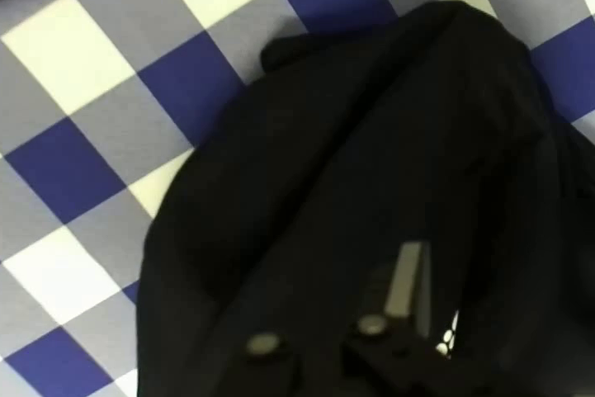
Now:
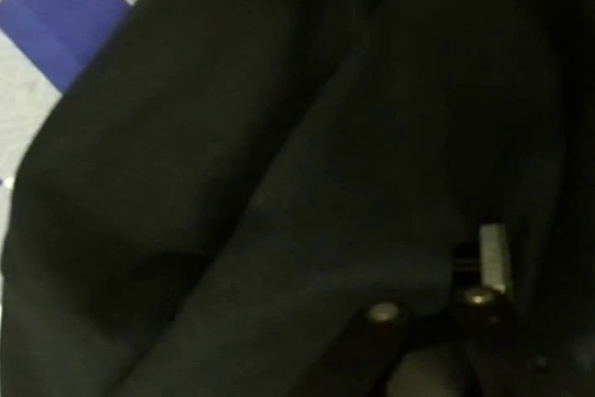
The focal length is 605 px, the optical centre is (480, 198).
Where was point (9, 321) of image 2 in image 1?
[145, 282]
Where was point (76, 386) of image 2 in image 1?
[187, 328]
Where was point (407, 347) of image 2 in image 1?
on the gripper
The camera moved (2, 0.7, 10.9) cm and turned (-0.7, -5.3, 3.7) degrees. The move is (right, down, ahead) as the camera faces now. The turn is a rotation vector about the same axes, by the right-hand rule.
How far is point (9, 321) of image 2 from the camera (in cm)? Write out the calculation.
Same point in image 1: (145, 282)
Lens distortion: small
Without the rotation = (145, 282) rotated by (0.7, 5.3, -3.7) degrees = (221, 290)
Shift in x = 221 − 9 = 212 px
Pixels from centre = 221 − 480 = -259 px
Depth = (focal length × move right − pixels from centre × move ahead) / shift = (605 × 2 − (-259) × 10.9) / 212 = (1210 − (-2823.1)) / 212 = 4033.1 / 212 = 19.0 cm
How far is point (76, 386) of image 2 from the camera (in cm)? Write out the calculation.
Same point in image 1: (187, 328)
Lens distortion: small
Without the rotation = (187, 328) rotated by (0.7, 5.3, -3.7) degrees = (262, 332)
Shift in x = 262 − 76 = 186 px
Pixels from centre = 262 − 480 = -218 px
Depth = (focal length × move right − pixels from centre × move ahead) / shift = (605 × 2 − (-218) × 10.9) / 186 = (1210 − (-2376.2)) / 186 = 3586.2 / 186 = 19.3 cm
